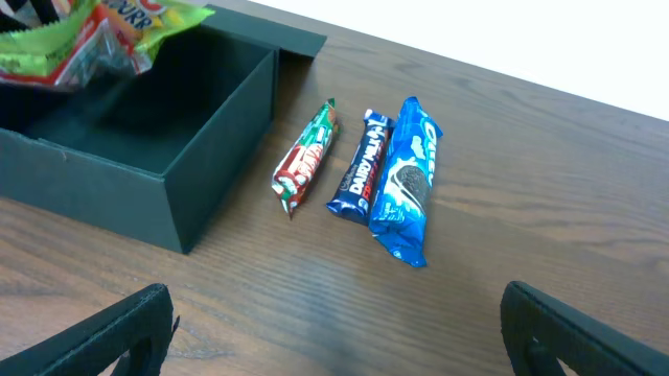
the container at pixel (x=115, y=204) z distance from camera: 21.9cm
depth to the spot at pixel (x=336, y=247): 27.0cm
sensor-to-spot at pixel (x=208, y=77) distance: 34.4cm
